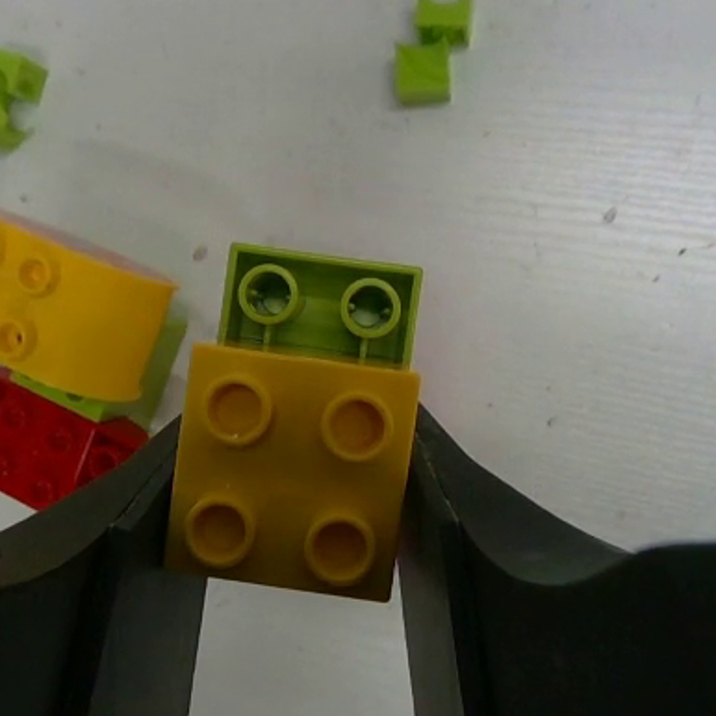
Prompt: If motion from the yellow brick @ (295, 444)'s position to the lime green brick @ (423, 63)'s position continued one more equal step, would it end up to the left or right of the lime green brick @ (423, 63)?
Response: Right

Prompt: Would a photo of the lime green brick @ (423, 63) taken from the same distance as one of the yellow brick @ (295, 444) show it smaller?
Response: Yes

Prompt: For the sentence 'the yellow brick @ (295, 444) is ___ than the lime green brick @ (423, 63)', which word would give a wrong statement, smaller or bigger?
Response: Smaller

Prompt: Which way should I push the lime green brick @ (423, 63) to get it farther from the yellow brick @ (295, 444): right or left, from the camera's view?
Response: Right

